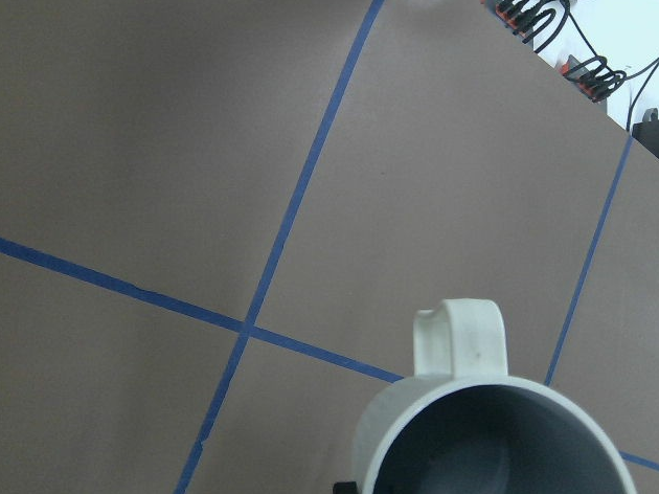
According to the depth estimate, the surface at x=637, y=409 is 69 cm from the camera.
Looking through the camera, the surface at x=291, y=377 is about 45 cm away.
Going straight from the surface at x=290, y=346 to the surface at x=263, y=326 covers 3 cm.
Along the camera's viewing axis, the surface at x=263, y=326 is 44 cm out.
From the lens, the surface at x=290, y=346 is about 45 cm away.
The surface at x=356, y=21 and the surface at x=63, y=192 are 30 cm apart.
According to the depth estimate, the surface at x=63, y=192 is 36 cm from the camera.
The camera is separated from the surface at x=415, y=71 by 49 cm.
